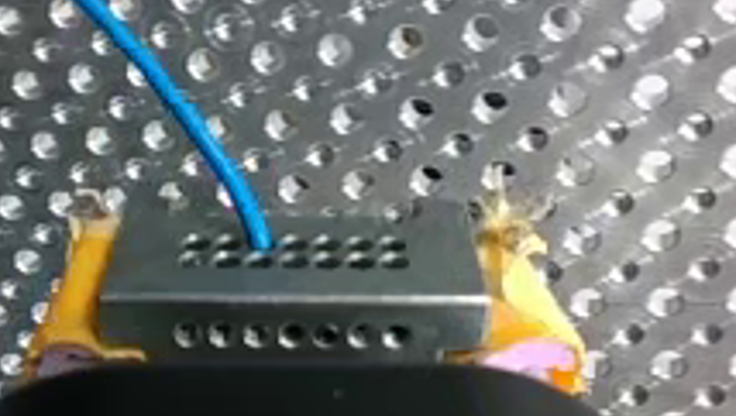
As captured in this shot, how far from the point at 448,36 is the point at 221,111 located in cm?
7.0

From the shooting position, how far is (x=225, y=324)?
4.51 inches

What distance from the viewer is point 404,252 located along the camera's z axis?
0.118m

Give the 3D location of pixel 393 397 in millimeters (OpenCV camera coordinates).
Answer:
(2, 15, 84)

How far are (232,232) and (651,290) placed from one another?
0.191m

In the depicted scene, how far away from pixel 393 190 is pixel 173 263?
0.584ft

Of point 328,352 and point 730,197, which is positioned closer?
point 328,352

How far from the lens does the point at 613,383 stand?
11.88 inches

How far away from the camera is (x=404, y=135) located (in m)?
0.284

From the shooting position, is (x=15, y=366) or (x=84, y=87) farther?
(x=15, y=366)

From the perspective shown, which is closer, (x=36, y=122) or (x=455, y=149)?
(x=455, y=149)

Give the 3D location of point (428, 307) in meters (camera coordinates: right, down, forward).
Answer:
(0.006, 0.011, 0.112)

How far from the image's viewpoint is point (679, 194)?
0.273 metres

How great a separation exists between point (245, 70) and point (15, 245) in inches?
4.25

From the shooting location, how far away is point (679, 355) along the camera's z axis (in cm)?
29.4

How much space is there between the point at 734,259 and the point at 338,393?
0.216 metres

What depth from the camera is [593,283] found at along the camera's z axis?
0.951 feet

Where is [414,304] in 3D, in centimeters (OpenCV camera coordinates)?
(0.5, 1.0, 11.2)

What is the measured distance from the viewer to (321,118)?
0.287m

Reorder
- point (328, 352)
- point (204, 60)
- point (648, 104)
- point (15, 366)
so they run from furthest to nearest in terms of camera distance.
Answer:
point (15, 366) > point (204, 60) > point (648, 104) > point (328, 352)

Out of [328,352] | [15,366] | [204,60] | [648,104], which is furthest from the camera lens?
[15,366]

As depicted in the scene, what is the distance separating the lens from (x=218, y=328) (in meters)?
0.115

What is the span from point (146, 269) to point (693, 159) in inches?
7.39
